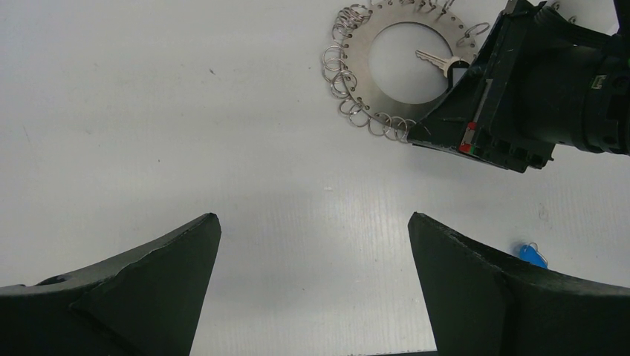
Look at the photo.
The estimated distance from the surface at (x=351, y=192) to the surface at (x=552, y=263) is 196 mm.
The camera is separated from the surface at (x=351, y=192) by 295 mm.
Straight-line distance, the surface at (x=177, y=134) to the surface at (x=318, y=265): 177 mm.
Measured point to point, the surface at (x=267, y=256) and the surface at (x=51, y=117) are 242 mm apart.
